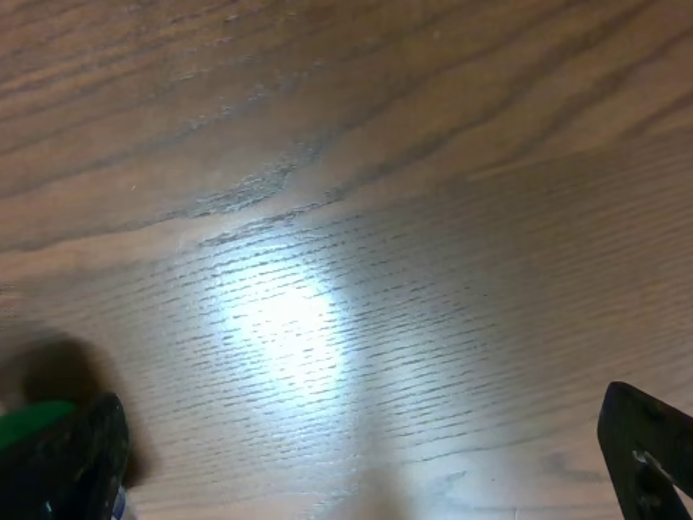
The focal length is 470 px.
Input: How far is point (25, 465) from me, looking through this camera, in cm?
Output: 7.0cm
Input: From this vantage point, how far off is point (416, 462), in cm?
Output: 27.6cm
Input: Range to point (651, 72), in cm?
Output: 18.3cm
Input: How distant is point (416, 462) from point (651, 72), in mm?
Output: 230mm
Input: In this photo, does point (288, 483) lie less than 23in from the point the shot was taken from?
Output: yep
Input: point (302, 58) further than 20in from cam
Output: nope
